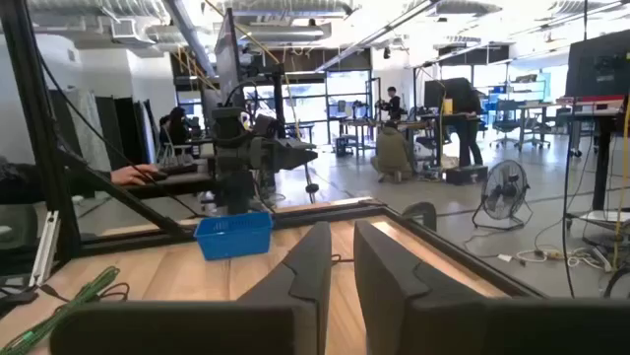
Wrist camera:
Of the surface at x=139, y=239 and the surface at x=392, y=252, which one is farther from the camera? the surface at x=139, y=239
What's the range from the camera to the surface at x=436, y=42 (meters)? about 5.09 meters
What's the as-the-crow-flies distance from the surface at x=572, y=239 to the surface at x=436, y=42 (meters)? about 3.72 meters
Taking depth into account, what's the distance between the surface at x=612, y=248 and the surface at x=139, y=239 (meters)? about 2.87 meters
